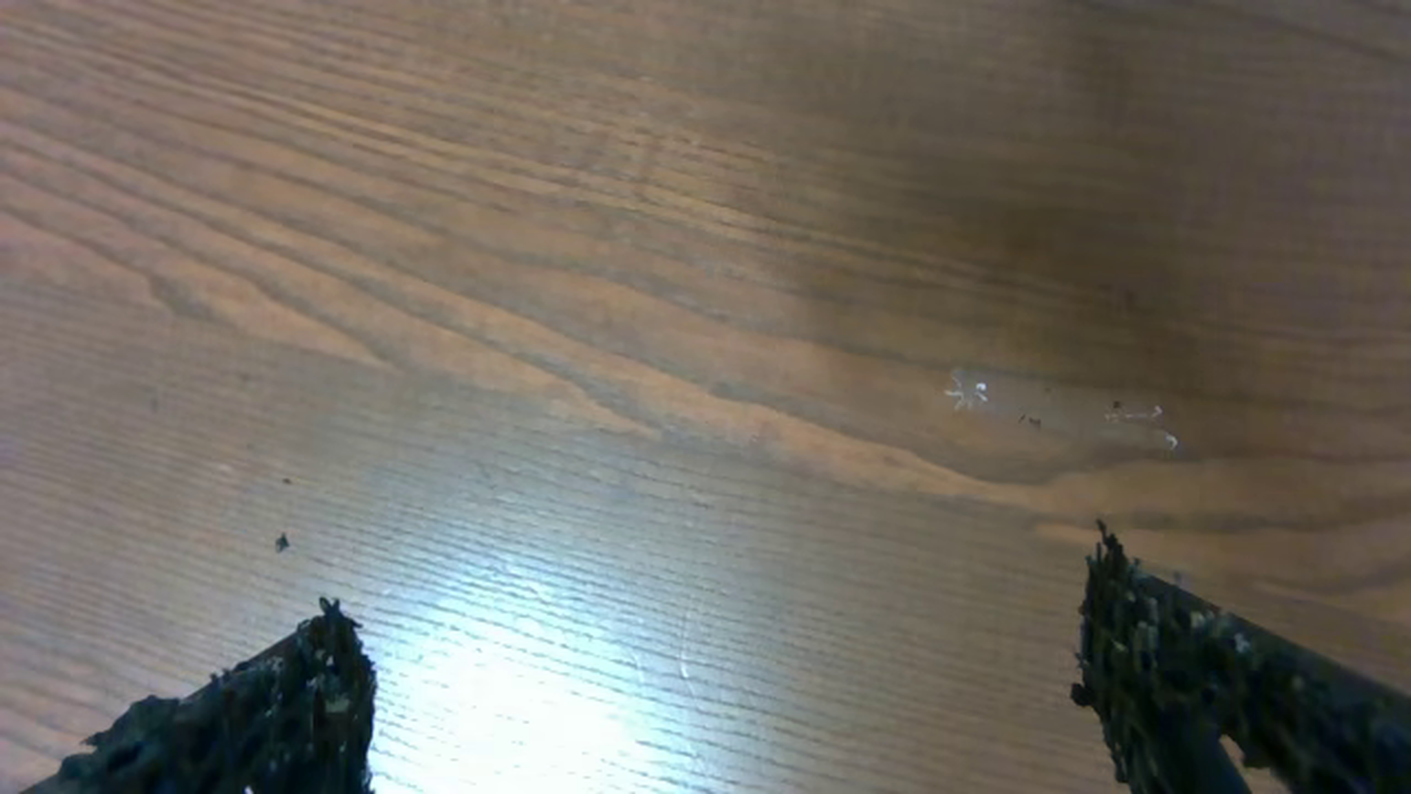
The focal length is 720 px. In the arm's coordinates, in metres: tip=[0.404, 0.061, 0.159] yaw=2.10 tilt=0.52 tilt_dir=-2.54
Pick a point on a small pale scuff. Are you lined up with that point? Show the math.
Small pale scuff: at (1151, 413)
Where the gripper would land: (719, 531)
Gap right in the picture ≈ 0.154 m
Gap up in the picture ≈ 0.043 m
Picture right, in the arm's axes = (cos(yaw), sin(yaw)) = (cos(2.10), sin(2.10)) = (-0.505, 0.863)
Picture up, in the arm's axes = (-sin(yaw), cos(yaw)) = (-0.863, -0.505)
Move = gap right * picture right + gap up * picture up = 0.154 * (-0.505, 0.863) + 0.043 * (-0.863, -0.505) = (-0.115, 0.111) m
New position = tip + move = (0.404, 0.061) + (-0.115, 0.111) = (0.289, 0.172) m
Distance to move = sqrt((-0.115)^2 + 0.111^2) = 0.160 m
Lined up (within 0.02 m)? 0.160 >= 0.02, so no
